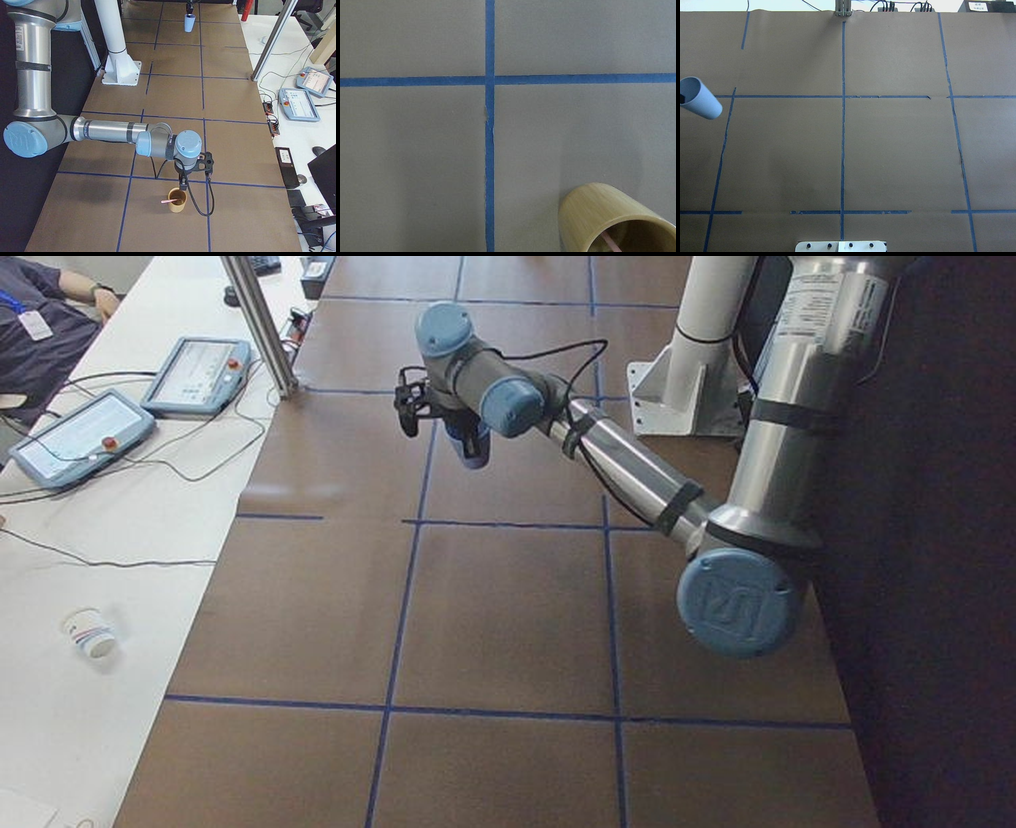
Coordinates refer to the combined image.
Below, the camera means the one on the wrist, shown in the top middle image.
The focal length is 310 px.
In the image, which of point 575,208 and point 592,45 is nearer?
point 575,208

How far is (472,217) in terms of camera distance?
1.125 ft

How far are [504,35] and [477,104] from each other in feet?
0.270

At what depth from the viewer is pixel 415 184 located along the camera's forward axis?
34.6cm

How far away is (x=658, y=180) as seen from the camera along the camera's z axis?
0.335m

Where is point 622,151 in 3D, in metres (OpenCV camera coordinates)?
(0.125, 0.028, 0.336)

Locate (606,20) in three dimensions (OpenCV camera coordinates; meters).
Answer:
(0.107, -0.114, 0.338)

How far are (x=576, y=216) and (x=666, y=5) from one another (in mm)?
247

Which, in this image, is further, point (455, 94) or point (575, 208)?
point (455, 94)

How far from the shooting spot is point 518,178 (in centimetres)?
34.1

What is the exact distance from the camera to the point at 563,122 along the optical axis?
0.339m

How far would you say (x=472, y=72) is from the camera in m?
0.343

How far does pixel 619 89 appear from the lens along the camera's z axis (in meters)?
0.337

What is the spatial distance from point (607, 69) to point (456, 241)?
254mm

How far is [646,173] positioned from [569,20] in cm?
18.8

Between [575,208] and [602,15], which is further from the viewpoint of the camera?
[602,15]

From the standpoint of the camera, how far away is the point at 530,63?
1.118 feet
